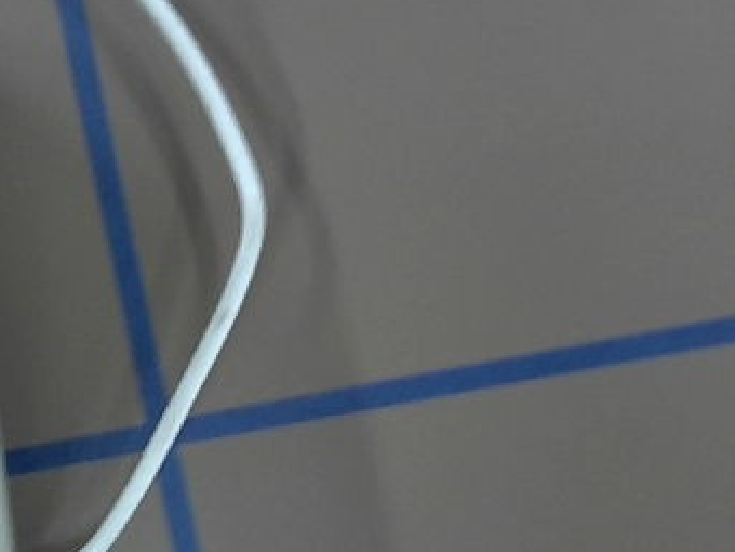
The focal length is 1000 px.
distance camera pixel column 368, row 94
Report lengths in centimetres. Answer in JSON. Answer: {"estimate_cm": 37.1}
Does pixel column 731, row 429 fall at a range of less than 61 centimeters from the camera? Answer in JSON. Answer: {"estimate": true}
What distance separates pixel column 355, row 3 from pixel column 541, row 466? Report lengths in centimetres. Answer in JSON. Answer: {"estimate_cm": 18.5}
